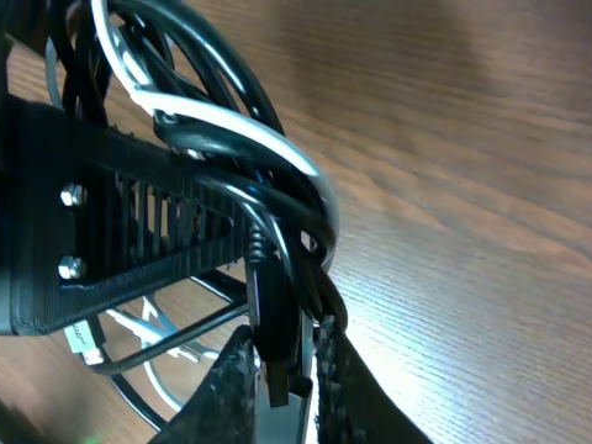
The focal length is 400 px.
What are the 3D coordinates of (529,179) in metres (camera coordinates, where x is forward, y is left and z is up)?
(0.247, -0.141, 0.026)

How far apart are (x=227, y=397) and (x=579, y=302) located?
0.806 feet

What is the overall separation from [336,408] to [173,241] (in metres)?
0.081

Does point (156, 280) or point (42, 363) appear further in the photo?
point (42, 363)

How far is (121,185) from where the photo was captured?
0.117m

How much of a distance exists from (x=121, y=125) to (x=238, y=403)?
0.393 meters

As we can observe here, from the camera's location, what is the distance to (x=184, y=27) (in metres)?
0.104

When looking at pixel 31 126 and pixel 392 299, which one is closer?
pixel 31 126

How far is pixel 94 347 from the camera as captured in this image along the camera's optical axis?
13.2 centimetres

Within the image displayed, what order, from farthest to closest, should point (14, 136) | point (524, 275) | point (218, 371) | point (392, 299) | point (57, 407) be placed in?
point (57, 407) > point (392, 299) > point (524, 275) > point (14, 136) > point (218, 371)

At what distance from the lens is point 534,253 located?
24.6cm

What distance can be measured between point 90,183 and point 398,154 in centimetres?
21.5

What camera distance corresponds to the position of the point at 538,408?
0.804 ft

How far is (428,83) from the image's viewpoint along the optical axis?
272 mm

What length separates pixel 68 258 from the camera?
11.0 centimetres

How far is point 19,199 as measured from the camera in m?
0.103

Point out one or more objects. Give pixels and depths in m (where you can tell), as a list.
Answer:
- white cable (254, 130)
- white plug (83, 339): 0.130 m

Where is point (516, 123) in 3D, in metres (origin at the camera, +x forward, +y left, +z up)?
(0.250, -0.135, 0.060)
